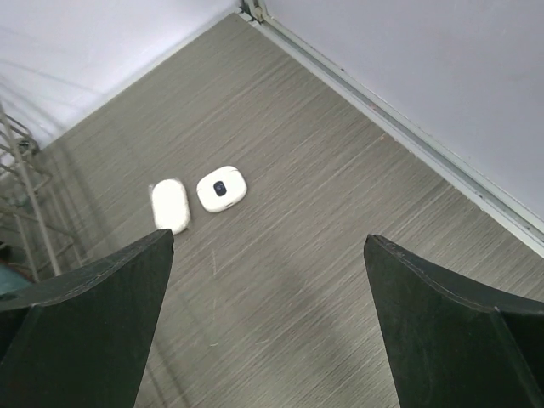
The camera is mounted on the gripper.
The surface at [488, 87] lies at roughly 0.276 m from the camera.
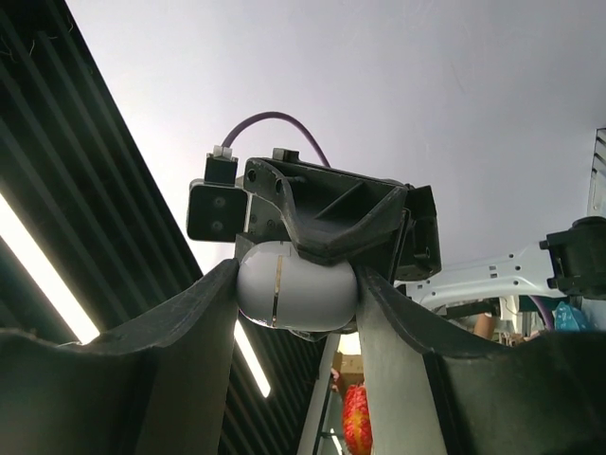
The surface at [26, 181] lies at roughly 1.610 m from the camera.
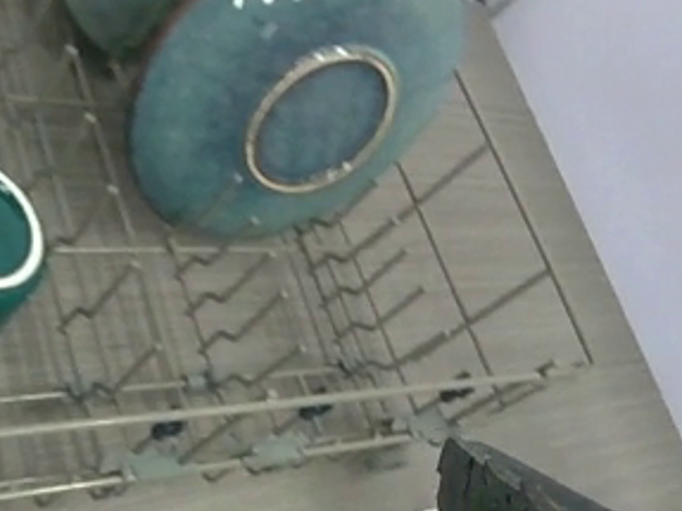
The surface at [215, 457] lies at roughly 0.458 m from the camera.
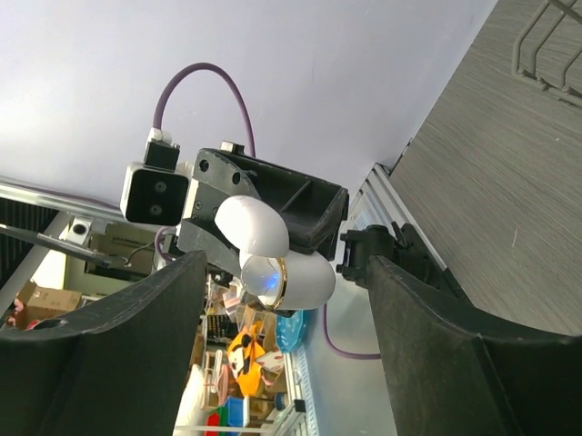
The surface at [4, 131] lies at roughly 0.666 m from the camera.
